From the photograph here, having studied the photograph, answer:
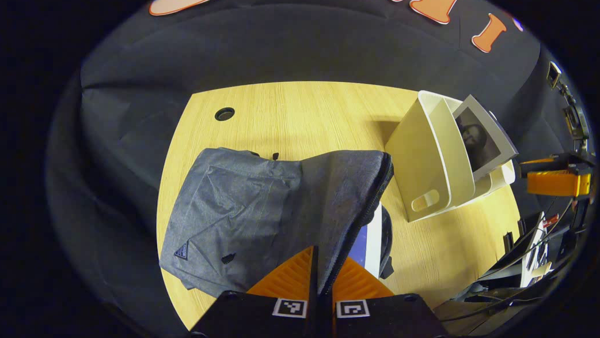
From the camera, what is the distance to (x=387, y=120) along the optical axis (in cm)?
49.0

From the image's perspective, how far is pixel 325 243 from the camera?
0.385 ft

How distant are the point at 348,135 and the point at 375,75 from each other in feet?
1.02

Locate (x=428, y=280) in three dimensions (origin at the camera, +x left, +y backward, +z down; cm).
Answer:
(-27.7, -26.1, 28.0)

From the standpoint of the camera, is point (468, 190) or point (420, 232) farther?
point (420, 232)

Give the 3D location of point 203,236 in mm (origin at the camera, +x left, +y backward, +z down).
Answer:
(171, -269, 130)

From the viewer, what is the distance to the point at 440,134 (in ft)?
1.03

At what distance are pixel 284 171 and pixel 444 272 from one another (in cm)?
46.1

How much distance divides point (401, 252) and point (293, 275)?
0.32 m

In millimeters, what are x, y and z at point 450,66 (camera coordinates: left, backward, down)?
(-532, -397, -446)

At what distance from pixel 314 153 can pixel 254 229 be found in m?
0.23

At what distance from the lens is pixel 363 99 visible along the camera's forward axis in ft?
1.74

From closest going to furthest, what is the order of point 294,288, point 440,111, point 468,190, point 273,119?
1. point 294,288
2. point 468,190
3. point 440,111
4. point 273,119

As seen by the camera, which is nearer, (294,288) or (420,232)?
(294,288)

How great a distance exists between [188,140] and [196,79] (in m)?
0.24

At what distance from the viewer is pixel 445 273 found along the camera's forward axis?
0.26m

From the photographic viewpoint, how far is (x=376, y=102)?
20.90 inches

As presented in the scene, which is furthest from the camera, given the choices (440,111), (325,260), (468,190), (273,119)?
(273,119)

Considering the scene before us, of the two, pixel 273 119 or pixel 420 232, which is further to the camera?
pixel 273 119

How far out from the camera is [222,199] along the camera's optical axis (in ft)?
1.01

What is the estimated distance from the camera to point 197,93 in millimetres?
520

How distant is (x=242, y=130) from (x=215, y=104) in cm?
17.0

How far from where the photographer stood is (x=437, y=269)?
0.27m
